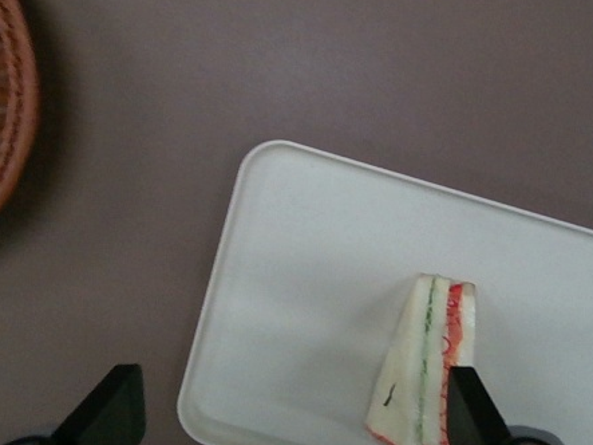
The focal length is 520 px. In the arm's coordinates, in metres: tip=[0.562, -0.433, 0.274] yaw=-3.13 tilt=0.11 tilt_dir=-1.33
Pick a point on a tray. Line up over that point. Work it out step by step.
Tray: pixel (307, 268)
Going straight down, the gripper lands at: (330, 251)
Error right in the picture ≈ -0.019 m
Error up in the picture ≈ -0.015 m
Picture right, in the arm's axes = (cos(yaw), sin(yaw)) = (cos(-3.13), sin(-3.13)) = (-1.000, -0.012)
Picture up, in the arm's axes = (-sin(yaw), cos(yaw)) = (0.012, -1.000)
Move = error right × picture right + error up × picture up = -0.019 × (-1.000, -0.012) + (-0.015) × (0.012, -1.000) = (0.019, 0.015) m
Target = tip + move = (0.562, -0.433) + (0.019, 0.015) = (0.581, -0.418) m
Distance to move = √(0.019² + 0.015²) = 0.024 m
Lined up to begin with (within 0.02 m)? 0.024 ≥ 0.02, so no
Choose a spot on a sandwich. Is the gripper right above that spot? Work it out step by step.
Sandwich: pixel (426, 363)
Going straight down, the gripper lands at: (330, 251)
Error right in the picture ≈ 0.073 m
Error up in the picture ≈ -0.079 m
Picture right, in the arm's axes = (cos(yaw), sin(yaw)) = (cos(-3.13), sin(-3.13)) = (-1.000, -0.012)
Picture up, in the arm's axes = (-sin(yaw), cos(yaw)) = (0.012, -1.000)
Move = error right × picture right + error up × picture up = 0.073 × (-1.000, -0.012) + (-0.079) × (0.012, -1.000) = (-0.074, 0.078) m
Target = tip + move = (0.562, -0.433) + (-0.074, 0.078) = (0.488, -0.355) m
Distance to move = √((-0.074)² + 0.078²) = 0.108 m
Lined up (within 0.02 m)? 0.108 ≥ 0.02, so no
